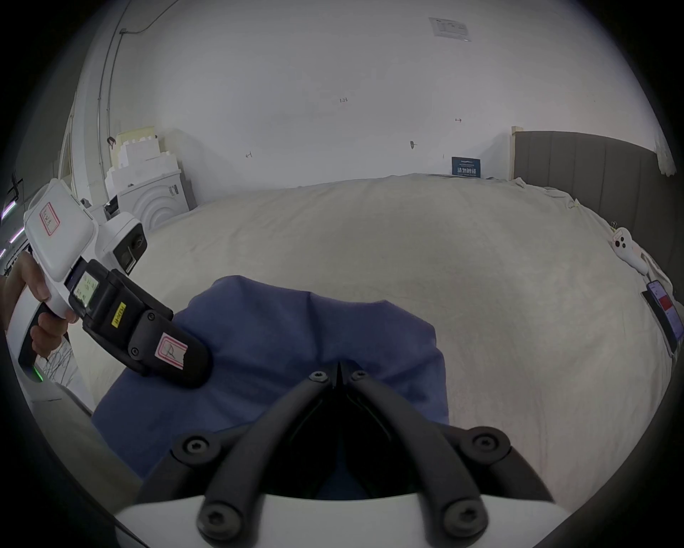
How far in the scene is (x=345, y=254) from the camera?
26.4 centimetres

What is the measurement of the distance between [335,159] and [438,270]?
1.036 meters

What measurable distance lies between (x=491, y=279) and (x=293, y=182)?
1.190 m

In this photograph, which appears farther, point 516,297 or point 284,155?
point 284,155

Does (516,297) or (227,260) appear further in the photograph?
(227,260)

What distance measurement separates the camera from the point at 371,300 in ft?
0.609

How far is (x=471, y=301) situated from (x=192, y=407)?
0.247 meters

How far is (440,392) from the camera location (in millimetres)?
97

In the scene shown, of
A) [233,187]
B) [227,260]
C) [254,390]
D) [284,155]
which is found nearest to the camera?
[254,390]

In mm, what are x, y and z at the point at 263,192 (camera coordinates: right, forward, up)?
(-456, 1044, 471)

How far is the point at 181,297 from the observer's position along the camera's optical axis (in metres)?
0.223

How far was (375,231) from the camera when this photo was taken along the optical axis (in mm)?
315

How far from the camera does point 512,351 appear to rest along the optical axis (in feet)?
0.365

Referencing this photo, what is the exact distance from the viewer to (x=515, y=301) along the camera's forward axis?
15.0 centimetres

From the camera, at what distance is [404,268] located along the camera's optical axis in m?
0.222

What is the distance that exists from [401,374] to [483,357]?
6.8 centimetres

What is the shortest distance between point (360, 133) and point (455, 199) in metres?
0.771

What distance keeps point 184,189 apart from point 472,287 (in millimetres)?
1775

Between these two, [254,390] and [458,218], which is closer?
[254,390]

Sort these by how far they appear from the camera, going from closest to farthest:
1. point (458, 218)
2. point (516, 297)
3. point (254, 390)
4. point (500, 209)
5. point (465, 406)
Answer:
point (465, 406), point (254, 390), point (516, 297), point (458, 218), point (500, 209)

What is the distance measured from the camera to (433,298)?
17.6 cm

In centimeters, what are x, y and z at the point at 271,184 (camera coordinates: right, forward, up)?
(-45.2, 115.4, 56.9)

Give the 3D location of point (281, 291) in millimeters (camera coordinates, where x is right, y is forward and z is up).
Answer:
(-47, 151, -13)
